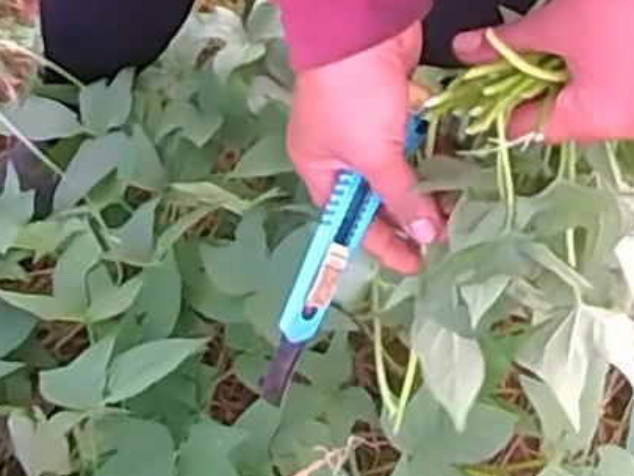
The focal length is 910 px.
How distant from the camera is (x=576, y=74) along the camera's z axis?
0.424 meters

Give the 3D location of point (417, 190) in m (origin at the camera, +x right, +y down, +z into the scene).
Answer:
(0.051, -0.024, 0.470)

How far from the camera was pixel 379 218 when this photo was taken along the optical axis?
50.2cm

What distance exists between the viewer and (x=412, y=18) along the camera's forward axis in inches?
17.16

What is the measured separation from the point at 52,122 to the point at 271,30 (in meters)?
0.222

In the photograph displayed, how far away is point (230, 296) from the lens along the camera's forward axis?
77.0cm

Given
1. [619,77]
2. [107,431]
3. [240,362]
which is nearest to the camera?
[619,77]

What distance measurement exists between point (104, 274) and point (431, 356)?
1.198 feet

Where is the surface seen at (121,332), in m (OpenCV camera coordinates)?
(-0.159, 0.077, 0.731)

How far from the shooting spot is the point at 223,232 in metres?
0.782

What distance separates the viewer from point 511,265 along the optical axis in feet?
1.448

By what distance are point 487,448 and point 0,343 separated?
43.5 centimetres

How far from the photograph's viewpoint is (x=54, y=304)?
73.6cm

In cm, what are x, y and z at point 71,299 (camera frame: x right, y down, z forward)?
(-20.3, 5.1, 74.1)

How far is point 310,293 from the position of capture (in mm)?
479

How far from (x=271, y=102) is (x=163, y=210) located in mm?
136

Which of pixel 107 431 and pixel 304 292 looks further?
pixel 107 431

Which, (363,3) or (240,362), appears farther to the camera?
(240,362)

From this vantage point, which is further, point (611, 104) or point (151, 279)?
point (151, 279)

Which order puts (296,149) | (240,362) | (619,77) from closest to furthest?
1. (619,77)
2. (296,149)
3. (240,362)

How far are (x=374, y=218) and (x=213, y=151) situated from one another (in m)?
0.366

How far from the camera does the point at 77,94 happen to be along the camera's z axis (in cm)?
85.7

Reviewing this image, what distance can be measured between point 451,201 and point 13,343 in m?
0.459
